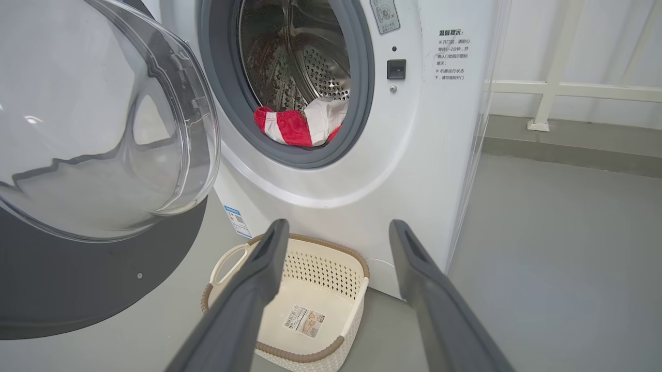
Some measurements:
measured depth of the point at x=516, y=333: 18 inches.
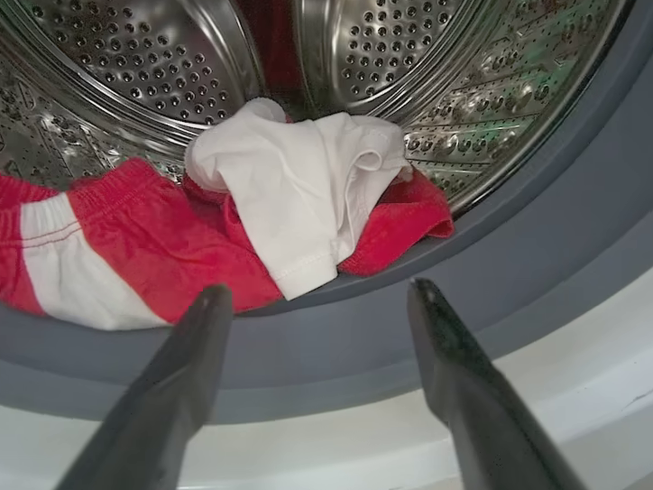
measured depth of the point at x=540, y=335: 7 inches.
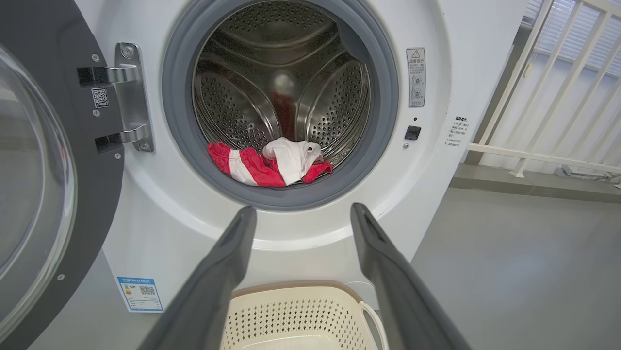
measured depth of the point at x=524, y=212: 45 inches.
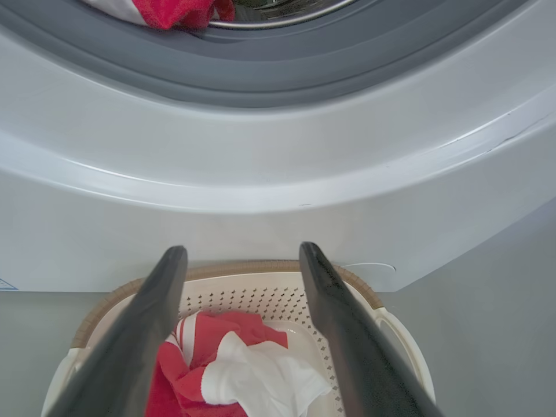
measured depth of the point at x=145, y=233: 9 inches.
